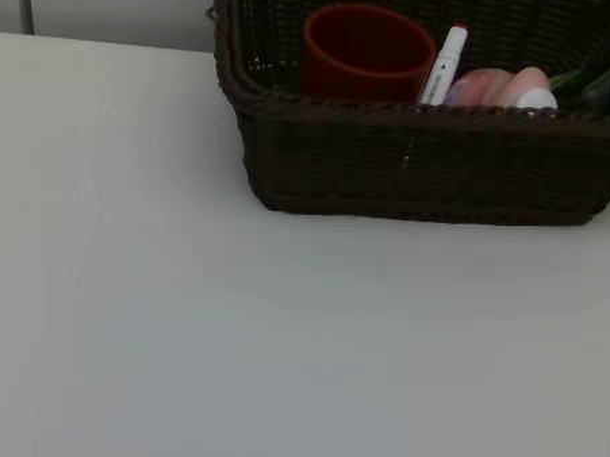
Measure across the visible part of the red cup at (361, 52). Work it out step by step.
Real size ~ 8.4 cm
Opposite edges: (304, 48), (434, 57)
Size in the image = sqrt((434 - 304)**2 + (57 - 48)**2) = 130 px
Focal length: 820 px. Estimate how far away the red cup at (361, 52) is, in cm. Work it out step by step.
Depth = focal length * real size / size in the image = 820 * 8.4 / 130 = 53.0 cm
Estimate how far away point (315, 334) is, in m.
0.494
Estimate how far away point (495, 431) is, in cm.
45.9
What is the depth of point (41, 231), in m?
0.524
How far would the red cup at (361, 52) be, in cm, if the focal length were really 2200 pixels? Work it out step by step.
Depth = focal length * real size / size in the image = 2200 * 8.4 / 130 = 142.2 cm
